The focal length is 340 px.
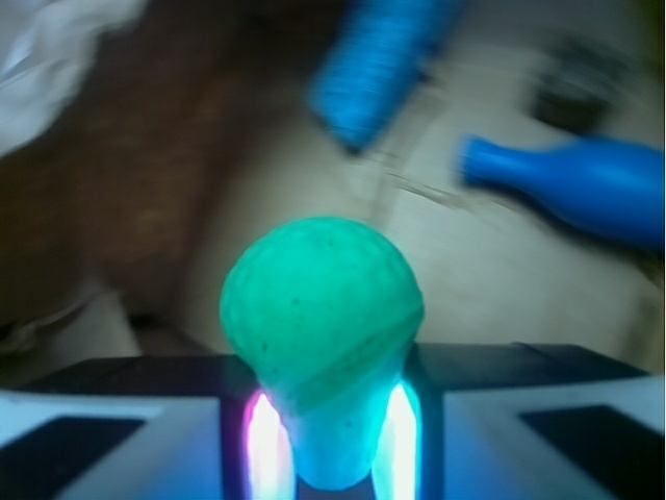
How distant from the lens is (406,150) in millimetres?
146

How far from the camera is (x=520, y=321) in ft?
0.423

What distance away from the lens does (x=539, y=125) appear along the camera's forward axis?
135mm

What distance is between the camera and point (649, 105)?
12.4 centimetres

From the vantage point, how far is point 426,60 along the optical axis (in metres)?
0.147

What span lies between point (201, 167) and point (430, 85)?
0.372 ft

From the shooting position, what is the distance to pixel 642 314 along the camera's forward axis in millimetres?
118

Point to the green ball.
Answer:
[321,314]

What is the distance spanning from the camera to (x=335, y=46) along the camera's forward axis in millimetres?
160

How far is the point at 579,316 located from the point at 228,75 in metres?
0.188

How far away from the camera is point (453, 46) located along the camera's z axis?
14.6 cm

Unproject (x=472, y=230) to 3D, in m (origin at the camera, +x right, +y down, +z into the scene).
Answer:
(0.063, -0.010, 0.137)

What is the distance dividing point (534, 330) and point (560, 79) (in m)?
0.097

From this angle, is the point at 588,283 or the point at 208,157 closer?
the point at 588,283

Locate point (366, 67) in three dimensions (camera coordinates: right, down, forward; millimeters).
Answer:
(21, -79, 141)

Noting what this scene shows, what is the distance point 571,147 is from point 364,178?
7.8cm
